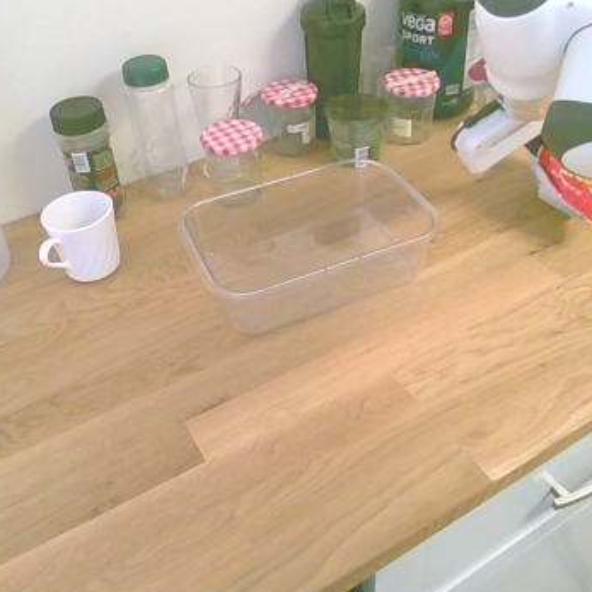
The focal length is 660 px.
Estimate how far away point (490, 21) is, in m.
0.564
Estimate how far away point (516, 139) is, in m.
0.740
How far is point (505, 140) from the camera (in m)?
0.733
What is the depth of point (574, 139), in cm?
53.6
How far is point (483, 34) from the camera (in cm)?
58.6
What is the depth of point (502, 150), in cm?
74.8
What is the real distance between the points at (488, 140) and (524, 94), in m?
0.081
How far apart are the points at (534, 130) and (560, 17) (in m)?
0.211
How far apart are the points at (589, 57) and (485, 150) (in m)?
0.196
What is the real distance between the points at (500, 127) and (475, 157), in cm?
4.4
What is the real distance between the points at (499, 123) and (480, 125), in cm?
1.9
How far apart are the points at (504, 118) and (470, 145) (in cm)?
4.5
